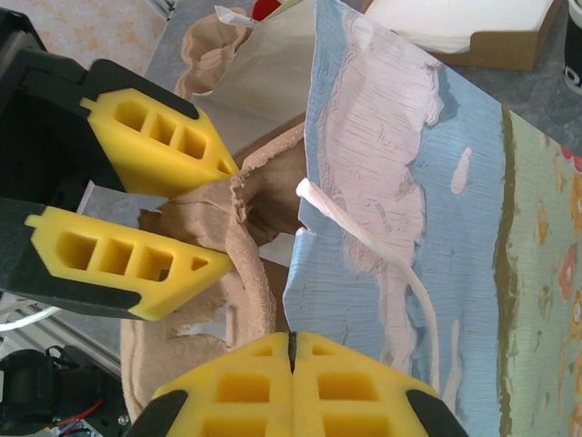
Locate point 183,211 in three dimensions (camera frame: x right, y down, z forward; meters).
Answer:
(-0.042, -0.001, 0.133)

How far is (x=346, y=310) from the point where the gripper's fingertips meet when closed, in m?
0.021

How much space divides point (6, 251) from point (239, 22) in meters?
0.359

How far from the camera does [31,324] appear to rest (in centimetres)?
64.5

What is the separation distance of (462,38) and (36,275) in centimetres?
44.1

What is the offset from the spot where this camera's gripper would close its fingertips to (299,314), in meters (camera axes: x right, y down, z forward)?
(0.001, -0.008, 0.003)

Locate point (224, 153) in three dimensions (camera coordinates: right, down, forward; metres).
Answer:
(-0.028, -0.025, 0.142)

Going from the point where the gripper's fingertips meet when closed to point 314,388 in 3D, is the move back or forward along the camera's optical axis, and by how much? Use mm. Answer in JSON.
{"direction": "back", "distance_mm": 29}

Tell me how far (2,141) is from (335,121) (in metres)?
0.103

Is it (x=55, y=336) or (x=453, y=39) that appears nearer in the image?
(x=453, y=39)

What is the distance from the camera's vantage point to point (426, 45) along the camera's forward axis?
16.37 inches

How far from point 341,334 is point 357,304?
0.011m

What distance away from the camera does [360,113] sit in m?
0.119

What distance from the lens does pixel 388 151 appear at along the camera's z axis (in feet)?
0.413

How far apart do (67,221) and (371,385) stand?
97mm

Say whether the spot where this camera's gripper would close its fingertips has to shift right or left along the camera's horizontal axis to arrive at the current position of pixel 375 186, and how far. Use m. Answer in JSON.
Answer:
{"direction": "right", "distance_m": 0.027}

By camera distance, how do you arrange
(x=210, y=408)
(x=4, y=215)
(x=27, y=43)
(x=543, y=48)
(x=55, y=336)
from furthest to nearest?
(x=55, y=336) → (x=543, y=48) → (x=27, y=43) → (x=4, y=215) → (x=210, y=408)

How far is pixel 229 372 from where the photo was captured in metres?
0.070

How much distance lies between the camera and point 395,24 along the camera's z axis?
1.416 ft

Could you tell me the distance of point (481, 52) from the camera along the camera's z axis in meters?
0.390

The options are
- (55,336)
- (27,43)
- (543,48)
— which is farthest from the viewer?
(55,336)

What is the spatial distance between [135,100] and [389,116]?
0.302ft

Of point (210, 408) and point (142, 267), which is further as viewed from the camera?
point (142, 267)

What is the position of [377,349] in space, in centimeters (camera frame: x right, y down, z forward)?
(2.7, 4.3, 11.5)

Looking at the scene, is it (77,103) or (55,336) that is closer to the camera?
(77,103)

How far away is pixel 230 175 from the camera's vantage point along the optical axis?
0.140 m

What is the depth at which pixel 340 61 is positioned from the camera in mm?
116
